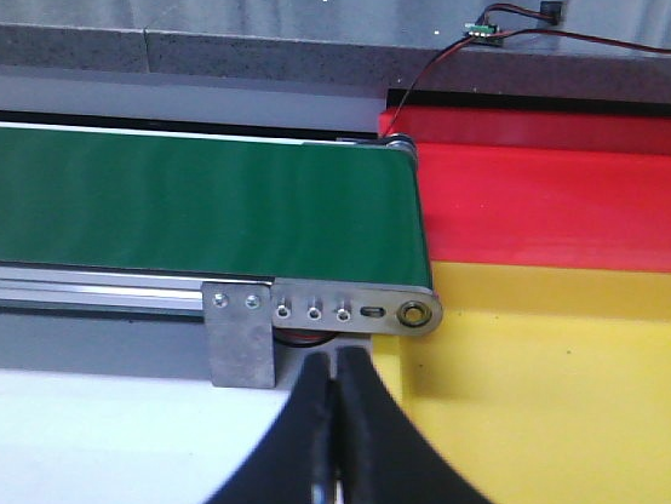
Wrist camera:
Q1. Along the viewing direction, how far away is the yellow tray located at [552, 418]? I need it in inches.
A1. About 12.0 inches

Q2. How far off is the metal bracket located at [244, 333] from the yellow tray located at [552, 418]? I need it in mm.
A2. About 162 millimetres

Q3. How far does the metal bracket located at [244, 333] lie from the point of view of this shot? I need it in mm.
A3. About 301 millimetres

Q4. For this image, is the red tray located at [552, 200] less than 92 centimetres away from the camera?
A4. Yes

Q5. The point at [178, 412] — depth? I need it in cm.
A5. About 31.2 centimetres

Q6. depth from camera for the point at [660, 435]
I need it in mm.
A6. About 297 millimetres

